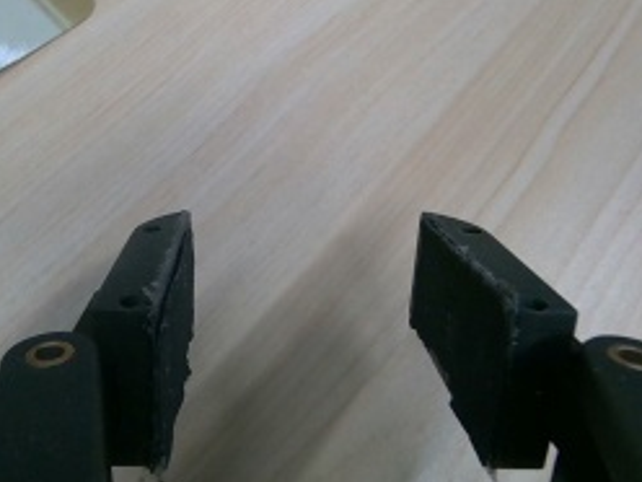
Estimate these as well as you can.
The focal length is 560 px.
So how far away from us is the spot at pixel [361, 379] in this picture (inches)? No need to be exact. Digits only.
5
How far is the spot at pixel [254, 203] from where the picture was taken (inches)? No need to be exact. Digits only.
5
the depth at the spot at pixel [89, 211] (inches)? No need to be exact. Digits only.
5
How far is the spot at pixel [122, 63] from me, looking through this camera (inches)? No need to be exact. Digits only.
5
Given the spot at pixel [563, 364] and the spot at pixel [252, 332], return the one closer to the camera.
spot at pixel [563, 364]
